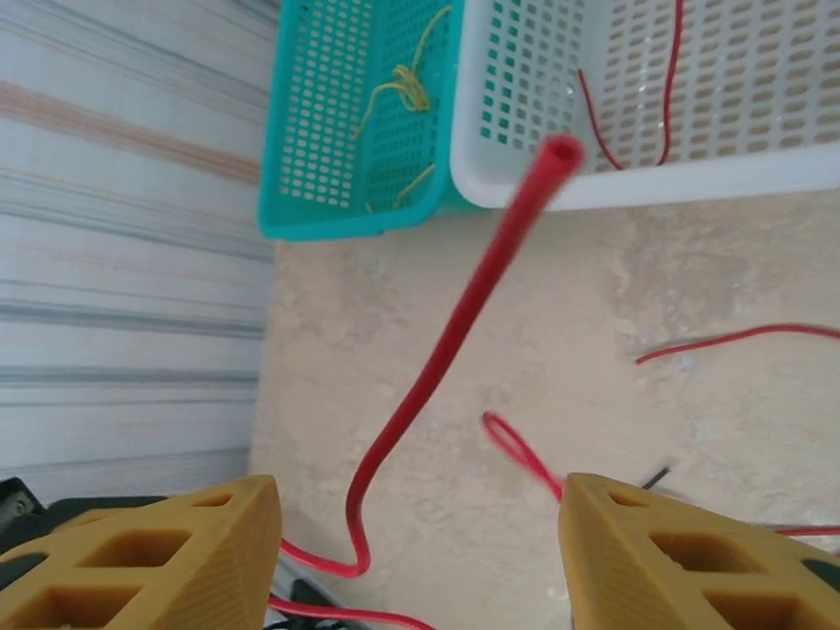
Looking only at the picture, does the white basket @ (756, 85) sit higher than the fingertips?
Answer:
Yes.
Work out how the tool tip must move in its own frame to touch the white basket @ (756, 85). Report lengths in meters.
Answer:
Head 0.193 meters to the right, 0.056 meters up and 0.258 meters forward.
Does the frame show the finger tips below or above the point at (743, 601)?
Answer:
The finger tips appear above the point at (743, 601) in the frame.
